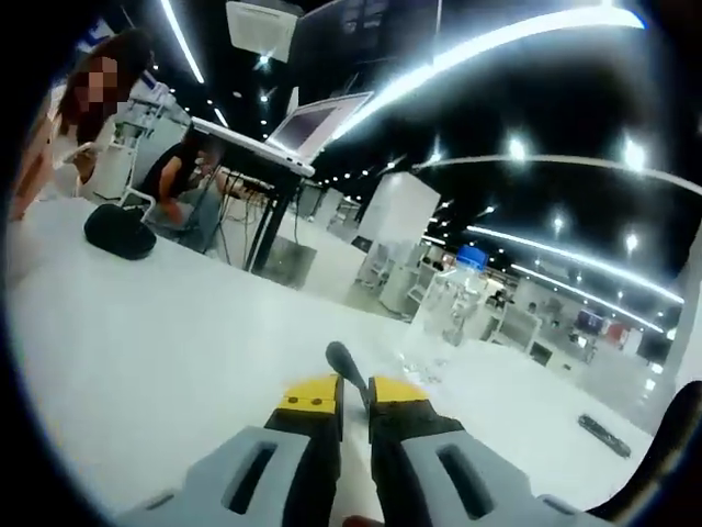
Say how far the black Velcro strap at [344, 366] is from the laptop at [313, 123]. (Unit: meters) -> Around 0.566 meters.
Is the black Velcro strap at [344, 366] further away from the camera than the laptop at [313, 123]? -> No.
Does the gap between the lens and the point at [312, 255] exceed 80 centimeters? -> Yes.
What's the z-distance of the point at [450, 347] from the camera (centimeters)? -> Around 20.8 centimeters.
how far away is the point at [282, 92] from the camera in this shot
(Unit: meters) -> Around 3.034 meters.
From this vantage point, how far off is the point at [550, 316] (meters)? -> Around 3.853 meters.
